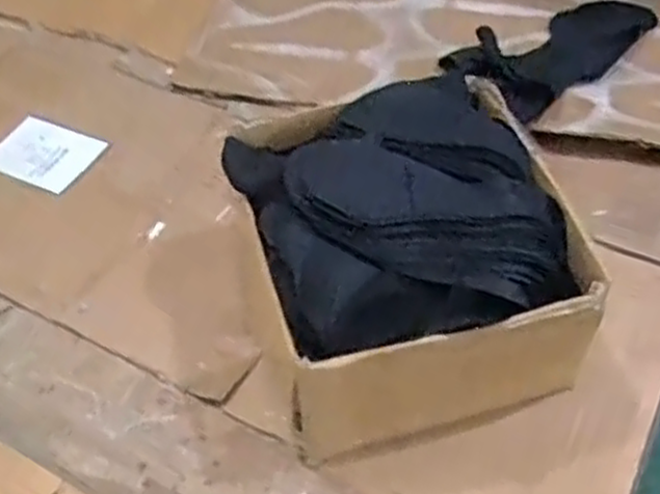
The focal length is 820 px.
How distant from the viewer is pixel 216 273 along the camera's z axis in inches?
34.33

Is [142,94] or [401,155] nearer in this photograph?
[401,155]

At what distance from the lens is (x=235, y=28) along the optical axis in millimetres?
1157

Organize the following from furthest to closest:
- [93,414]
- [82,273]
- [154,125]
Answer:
1. [154,125]
2. [82,273]
3. [93,414]

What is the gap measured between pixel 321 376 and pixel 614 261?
40.8 cm

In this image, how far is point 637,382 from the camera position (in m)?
0.761

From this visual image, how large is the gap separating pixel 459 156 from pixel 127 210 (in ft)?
1.436

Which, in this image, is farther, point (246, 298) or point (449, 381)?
point (246, 298)

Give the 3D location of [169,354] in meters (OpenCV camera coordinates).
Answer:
(-0.162, 0.109, 0.825)

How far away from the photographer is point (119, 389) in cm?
80.0

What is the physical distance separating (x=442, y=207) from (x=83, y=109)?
0.608 metres

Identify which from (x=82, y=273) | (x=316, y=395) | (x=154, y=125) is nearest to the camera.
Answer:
(x=316, y=395)

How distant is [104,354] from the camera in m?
0.829

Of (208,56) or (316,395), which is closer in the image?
(316,395)

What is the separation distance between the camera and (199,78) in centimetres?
110.9

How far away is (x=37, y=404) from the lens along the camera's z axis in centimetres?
79.0

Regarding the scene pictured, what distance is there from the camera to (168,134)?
104.6 centimetres

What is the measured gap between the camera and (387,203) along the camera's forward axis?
67.7 cm

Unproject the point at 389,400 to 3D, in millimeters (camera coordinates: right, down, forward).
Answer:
(50, 129, 688)

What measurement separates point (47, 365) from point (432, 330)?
1.358 feet

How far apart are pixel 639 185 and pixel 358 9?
1.541 ft

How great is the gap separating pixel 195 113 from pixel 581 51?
517 millimetres

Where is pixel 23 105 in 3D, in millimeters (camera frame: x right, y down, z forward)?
(-426, -197, 1123)
